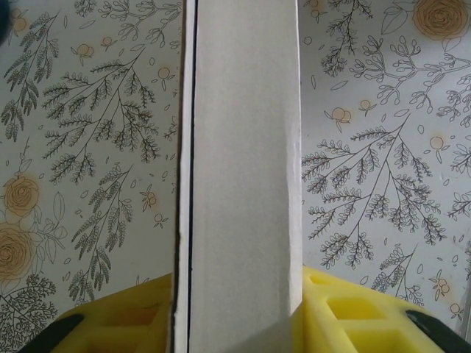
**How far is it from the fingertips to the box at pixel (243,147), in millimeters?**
About 49mm.

